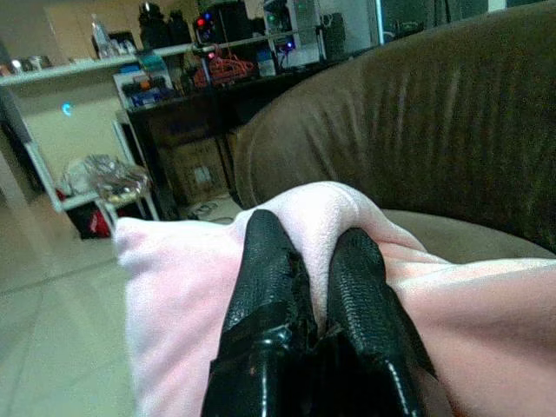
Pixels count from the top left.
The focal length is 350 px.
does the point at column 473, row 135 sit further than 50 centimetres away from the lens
yes
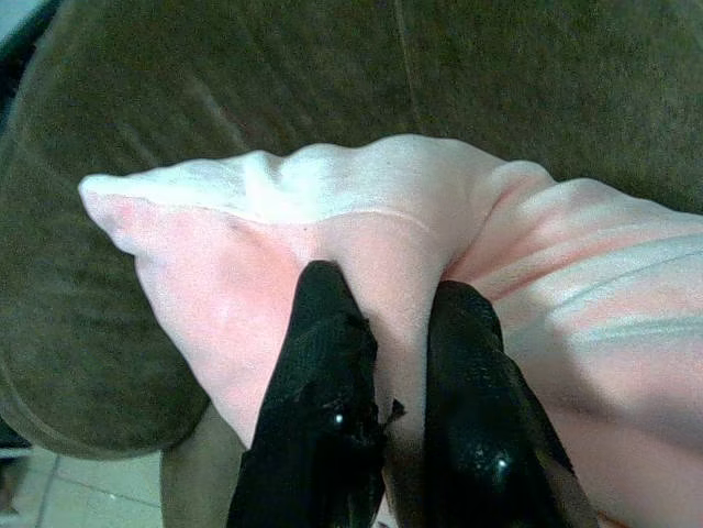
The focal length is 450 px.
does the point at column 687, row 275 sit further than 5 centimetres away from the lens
yes
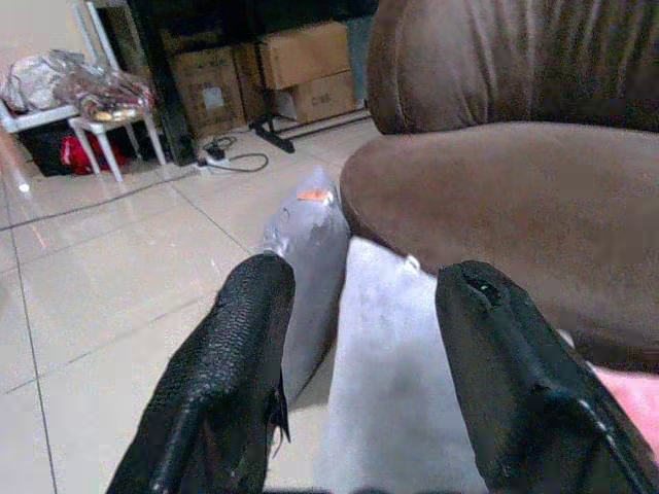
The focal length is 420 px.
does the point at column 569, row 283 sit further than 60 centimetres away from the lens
no
